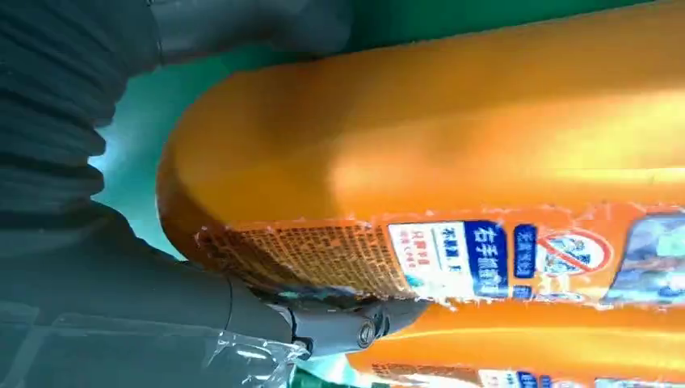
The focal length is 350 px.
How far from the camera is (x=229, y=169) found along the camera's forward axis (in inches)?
3.86
